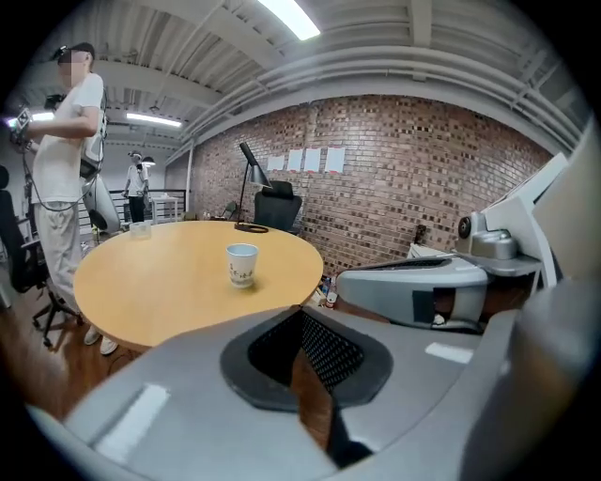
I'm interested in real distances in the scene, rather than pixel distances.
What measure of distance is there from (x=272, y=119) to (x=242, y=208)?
64.03 inches

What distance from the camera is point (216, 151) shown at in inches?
110.85

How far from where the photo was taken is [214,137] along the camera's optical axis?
111.14 inches

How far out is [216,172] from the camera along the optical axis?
2.881 meters

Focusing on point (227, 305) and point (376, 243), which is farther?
point (376, 243)

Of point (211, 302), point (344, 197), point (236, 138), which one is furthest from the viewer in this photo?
point (236, 138)

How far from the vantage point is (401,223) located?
4.172 ft

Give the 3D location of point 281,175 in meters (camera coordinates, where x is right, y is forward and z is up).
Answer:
(-0.262, 1.955, 0.929)

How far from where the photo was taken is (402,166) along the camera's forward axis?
3.855ft

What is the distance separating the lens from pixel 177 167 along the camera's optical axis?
150.49 inches

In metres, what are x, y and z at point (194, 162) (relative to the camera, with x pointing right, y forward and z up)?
(-3.294, 3.552, 2.427)

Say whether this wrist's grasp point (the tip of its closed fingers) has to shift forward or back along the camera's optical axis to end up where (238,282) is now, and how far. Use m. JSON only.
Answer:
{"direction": "forward", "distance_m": 0.198}

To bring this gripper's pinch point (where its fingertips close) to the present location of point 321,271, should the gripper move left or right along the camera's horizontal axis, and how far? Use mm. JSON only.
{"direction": "right", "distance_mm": 66}

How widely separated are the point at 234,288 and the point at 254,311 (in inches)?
3.46

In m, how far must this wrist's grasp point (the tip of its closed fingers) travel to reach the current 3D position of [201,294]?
0.275

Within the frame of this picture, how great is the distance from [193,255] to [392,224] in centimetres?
162.0

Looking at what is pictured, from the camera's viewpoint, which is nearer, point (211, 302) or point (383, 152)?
point (211, 302)

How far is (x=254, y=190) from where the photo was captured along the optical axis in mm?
2273

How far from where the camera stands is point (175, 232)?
0.591m

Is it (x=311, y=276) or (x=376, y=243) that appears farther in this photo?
(x=376, y=243)

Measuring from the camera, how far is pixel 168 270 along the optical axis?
30.3cm

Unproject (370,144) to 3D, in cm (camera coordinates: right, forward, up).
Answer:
(78.4, 129.2, 104.3)

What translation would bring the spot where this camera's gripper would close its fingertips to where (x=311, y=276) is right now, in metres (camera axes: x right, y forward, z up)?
(0.029, 0.309, -0.062)

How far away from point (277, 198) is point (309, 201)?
0.479 metres

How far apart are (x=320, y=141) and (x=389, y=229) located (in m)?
1.341

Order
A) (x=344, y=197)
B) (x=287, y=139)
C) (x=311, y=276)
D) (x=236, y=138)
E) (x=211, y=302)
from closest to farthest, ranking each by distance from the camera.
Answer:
(x=211, y=302)
(x=311, y=276)
(x=344, y=197)
(x=287, y=139)
(x=236, y=138)

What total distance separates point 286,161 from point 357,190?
3.550 ft
